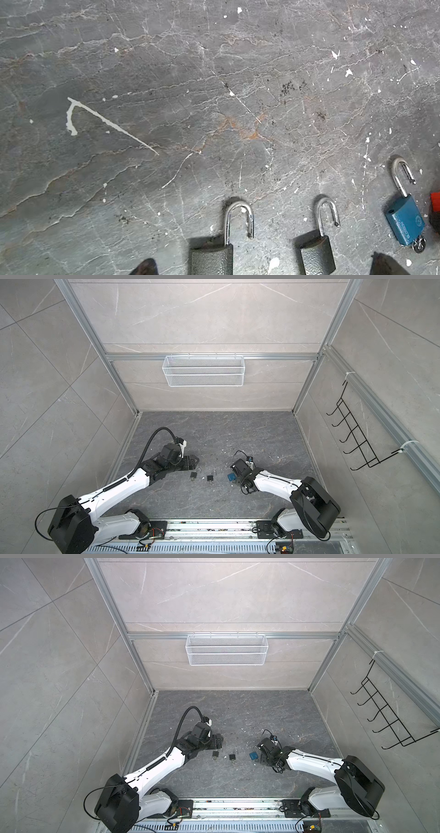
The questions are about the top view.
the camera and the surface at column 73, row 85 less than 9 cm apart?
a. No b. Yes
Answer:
a. No
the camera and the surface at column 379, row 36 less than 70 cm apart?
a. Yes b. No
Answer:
a. Yes
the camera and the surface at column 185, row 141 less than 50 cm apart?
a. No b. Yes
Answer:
b. Yes
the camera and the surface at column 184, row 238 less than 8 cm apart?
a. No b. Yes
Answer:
a. No
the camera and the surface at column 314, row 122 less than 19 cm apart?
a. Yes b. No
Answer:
b. No
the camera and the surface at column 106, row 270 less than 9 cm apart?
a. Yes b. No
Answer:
b. No
